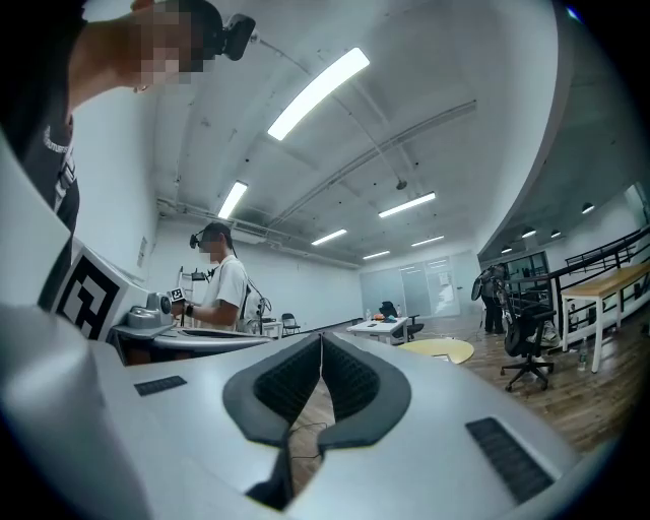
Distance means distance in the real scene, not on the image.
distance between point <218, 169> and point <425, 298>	7.87m
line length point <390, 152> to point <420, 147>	0.64m
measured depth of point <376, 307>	7.07m
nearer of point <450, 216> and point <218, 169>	point <218, 169>
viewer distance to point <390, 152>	2.54m
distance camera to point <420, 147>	2.34m
